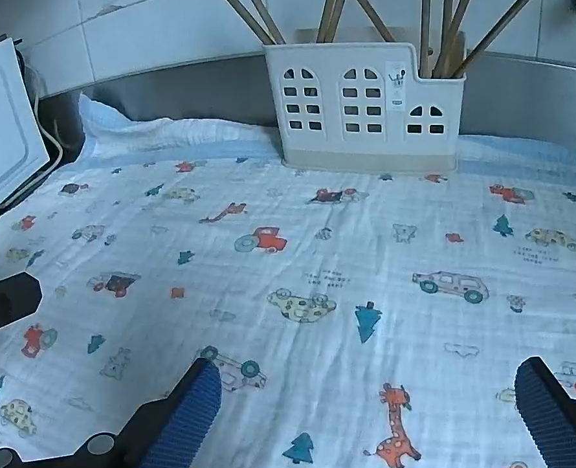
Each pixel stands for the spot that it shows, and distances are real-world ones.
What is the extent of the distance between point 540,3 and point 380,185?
293 millimetres

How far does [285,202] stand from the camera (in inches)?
15.35

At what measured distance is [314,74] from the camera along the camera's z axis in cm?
36.1

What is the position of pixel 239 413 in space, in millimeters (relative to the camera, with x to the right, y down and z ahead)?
(-32, 105, 219)

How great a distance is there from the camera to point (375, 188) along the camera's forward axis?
38.2 cm

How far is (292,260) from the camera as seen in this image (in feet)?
1.049

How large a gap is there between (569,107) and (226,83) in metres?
0.437

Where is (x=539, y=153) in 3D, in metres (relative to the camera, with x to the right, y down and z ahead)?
(0.293, -0.102, 0.399)

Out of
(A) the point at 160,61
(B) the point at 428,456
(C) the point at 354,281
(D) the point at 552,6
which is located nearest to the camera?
(B) the point at 428,456

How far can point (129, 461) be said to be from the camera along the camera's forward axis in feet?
0.225

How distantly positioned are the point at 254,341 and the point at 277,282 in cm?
5.6

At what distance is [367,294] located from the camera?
0.903 feet

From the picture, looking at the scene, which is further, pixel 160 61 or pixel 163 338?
pixel 160 61

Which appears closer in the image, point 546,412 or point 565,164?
point 546,412

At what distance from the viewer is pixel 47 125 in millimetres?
653

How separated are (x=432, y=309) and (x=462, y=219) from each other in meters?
0.111

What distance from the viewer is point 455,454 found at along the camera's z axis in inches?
6.78

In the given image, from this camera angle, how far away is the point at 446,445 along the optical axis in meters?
0.178

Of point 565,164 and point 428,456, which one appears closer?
point 428,456

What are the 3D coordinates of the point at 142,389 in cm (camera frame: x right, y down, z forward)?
(-10.2, 10.1, 24.3)

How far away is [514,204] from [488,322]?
0.498 feet

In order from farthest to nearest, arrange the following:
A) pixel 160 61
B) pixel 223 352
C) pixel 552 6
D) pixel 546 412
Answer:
pixel 160 61, pixel 552 6, pixel 223 352, pixel 546 412

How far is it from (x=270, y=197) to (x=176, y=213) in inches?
3.97
